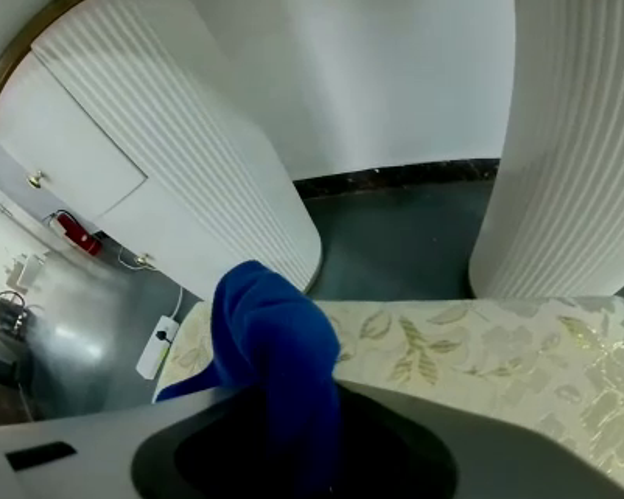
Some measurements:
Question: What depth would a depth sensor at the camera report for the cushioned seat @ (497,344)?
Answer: It's about 9 centimetres away.

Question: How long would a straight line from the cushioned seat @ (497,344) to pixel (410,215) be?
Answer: About 65 centimetres apart.

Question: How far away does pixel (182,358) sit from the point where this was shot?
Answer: I'd estimate 15 centimetres.

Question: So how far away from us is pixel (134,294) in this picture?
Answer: About 94 centimetres from the camera.

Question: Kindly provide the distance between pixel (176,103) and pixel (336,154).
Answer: That's roughly 53 centimetres.

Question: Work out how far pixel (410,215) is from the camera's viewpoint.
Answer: It's roughly 68 centimetres from the lens.

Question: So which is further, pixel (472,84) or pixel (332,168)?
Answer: Looks like pixel (332,168).

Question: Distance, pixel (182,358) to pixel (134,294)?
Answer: I get 111 centimetres.

